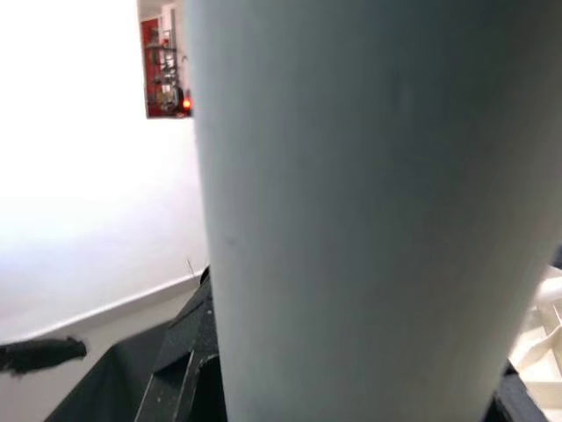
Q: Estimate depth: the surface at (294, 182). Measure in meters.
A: 0.048 m
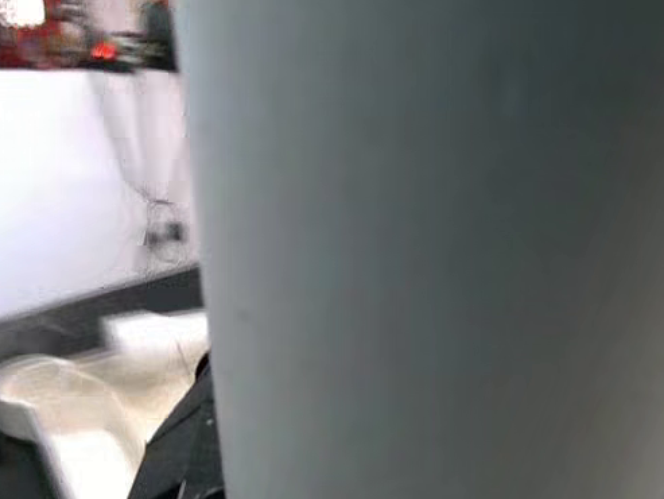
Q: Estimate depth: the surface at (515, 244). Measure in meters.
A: 0.044 m
